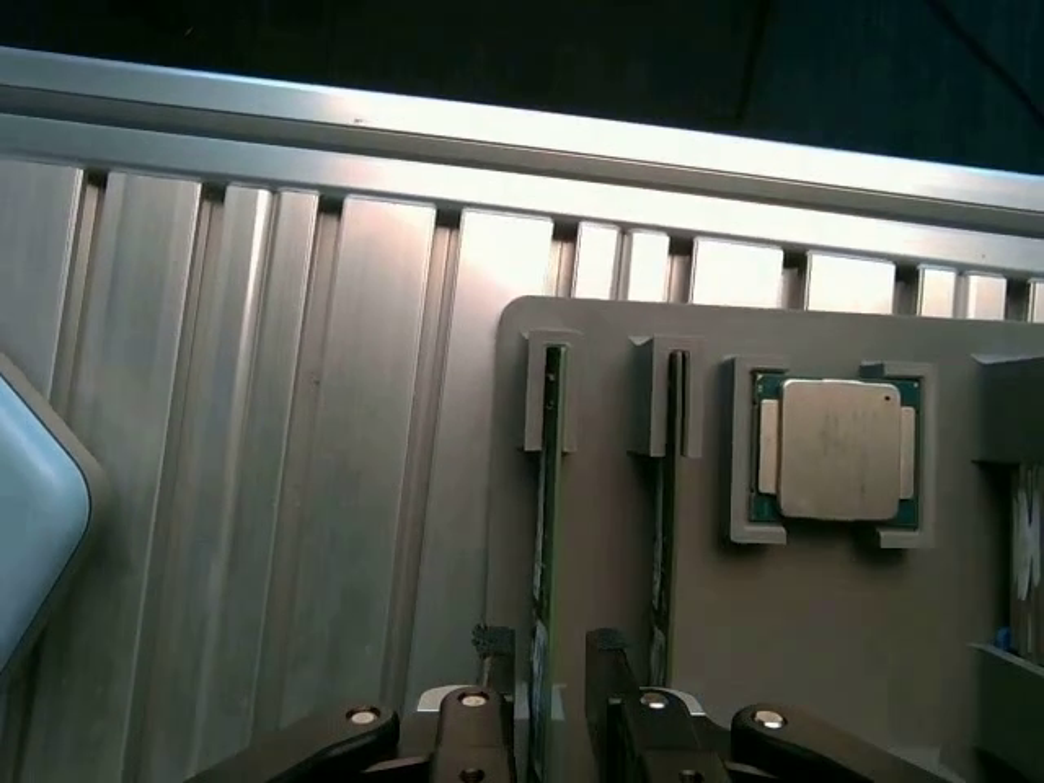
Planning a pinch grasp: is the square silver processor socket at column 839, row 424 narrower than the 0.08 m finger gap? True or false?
true
